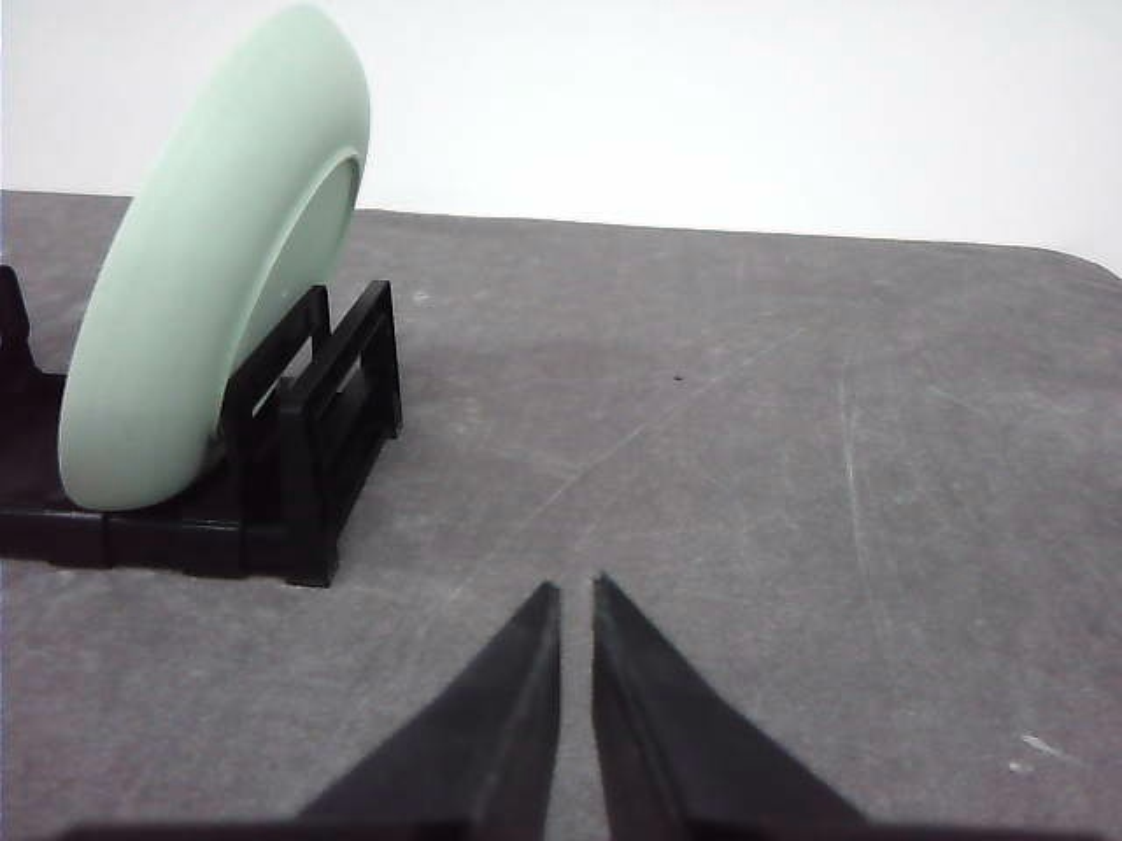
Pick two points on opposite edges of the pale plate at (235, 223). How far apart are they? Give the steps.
Actual size ≈ 17.5 cm
Edge pixels: (72, 496), (349, 45)
Apparent size = √((349 − 72)² + (496 − 45)²) = 529 px
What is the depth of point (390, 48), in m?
0.647
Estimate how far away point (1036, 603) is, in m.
0.313
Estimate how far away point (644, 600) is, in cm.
30.4
